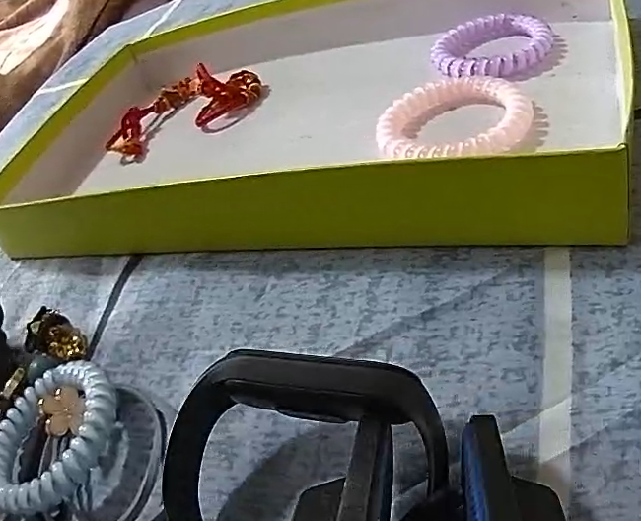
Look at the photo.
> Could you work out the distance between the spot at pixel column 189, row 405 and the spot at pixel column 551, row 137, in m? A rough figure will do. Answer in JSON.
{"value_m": 0.14}
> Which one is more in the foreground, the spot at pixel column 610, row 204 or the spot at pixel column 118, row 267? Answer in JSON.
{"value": "spot at pixel column 610, row 204"}
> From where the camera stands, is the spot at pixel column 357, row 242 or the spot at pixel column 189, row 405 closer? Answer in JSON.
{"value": "spot at pixel column 189, row 405"}
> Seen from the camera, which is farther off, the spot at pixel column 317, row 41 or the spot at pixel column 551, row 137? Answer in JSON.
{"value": "spot at pixel column 317, row 41"}
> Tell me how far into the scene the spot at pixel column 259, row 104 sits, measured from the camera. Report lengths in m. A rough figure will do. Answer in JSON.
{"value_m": 0.28}
